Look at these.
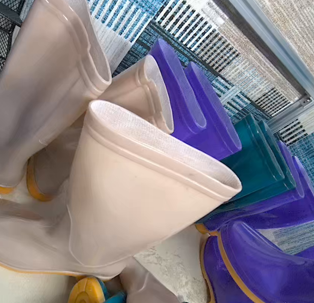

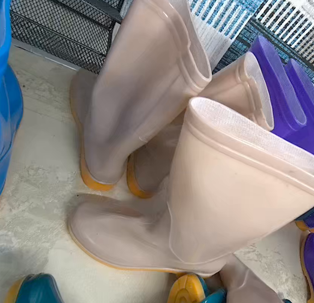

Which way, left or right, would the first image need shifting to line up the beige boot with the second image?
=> right
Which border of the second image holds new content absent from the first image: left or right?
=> left
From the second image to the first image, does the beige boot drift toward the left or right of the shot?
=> left
